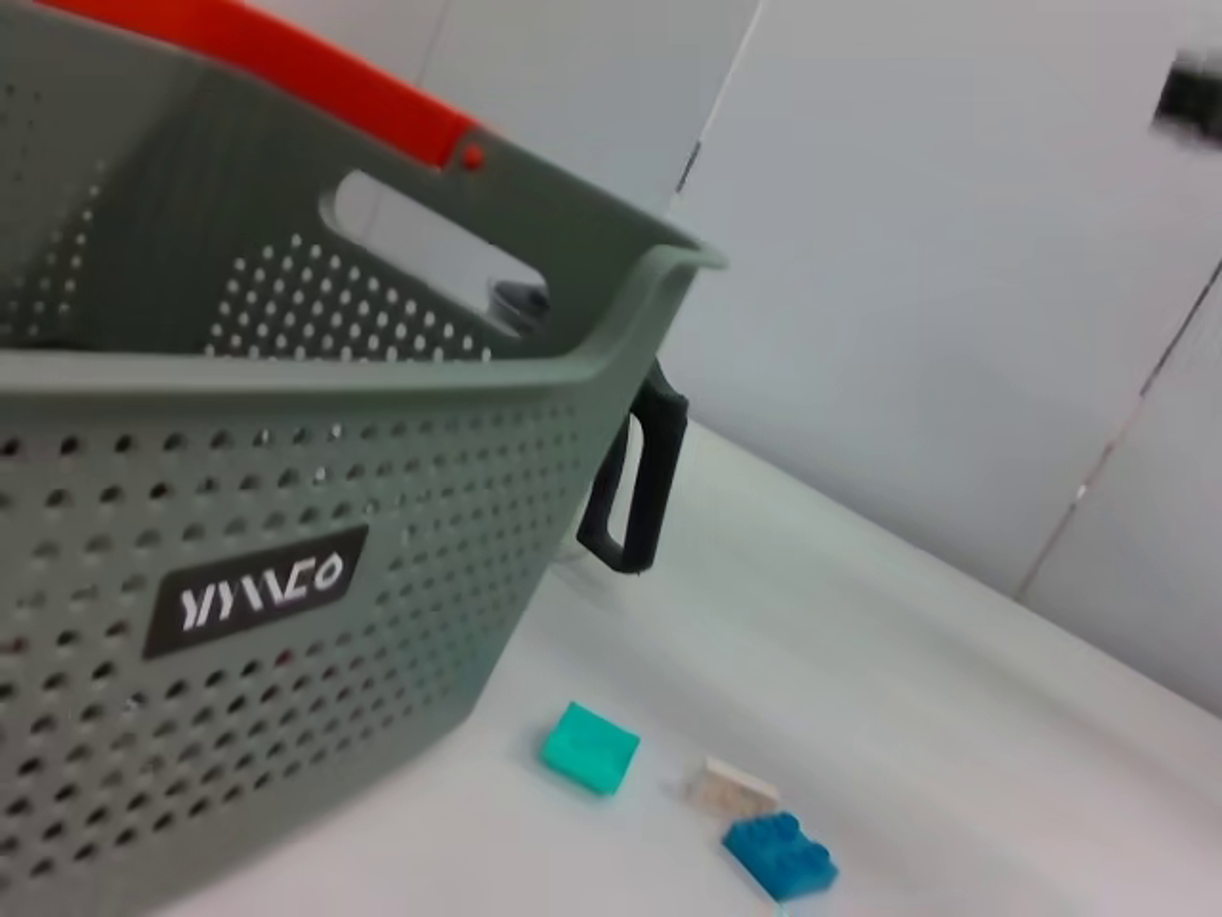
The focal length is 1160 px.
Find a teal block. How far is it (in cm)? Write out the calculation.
Pixel: (590, 746)
Endpoints: (550, 730), (626, 770)
Size in the image = √((626 - 550)² + (770 - 730)²) = 86 px
True size ≈ 3.2 cm
Distance = focal length × true size / size in the image = 1160 × 3.2 / 86 = 43.2 cm
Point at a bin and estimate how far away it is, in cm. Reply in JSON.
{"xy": [287, 554], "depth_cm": 25.4}
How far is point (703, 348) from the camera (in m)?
0.97
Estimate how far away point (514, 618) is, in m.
0.40
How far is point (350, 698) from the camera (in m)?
0.31
